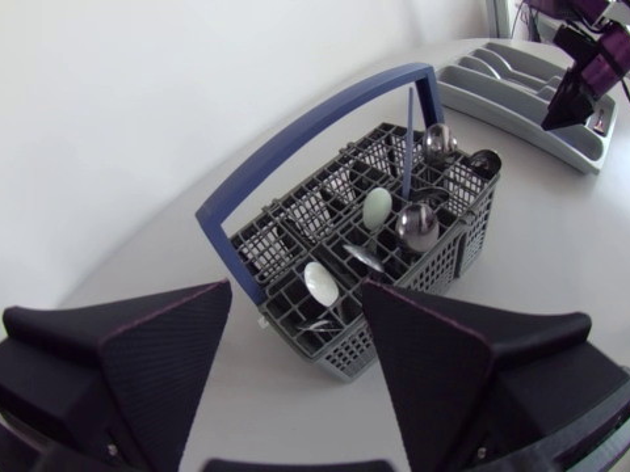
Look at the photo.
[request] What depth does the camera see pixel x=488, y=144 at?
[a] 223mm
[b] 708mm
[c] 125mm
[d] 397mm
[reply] d
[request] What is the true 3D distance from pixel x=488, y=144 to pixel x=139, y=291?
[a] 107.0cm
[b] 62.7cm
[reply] b
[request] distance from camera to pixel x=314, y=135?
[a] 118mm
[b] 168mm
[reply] b
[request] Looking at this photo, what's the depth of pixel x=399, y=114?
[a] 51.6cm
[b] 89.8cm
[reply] a
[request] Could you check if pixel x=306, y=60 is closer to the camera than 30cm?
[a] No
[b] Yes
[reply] a
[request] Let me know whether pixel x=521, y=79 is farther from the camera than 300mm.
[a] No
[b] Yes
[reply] b
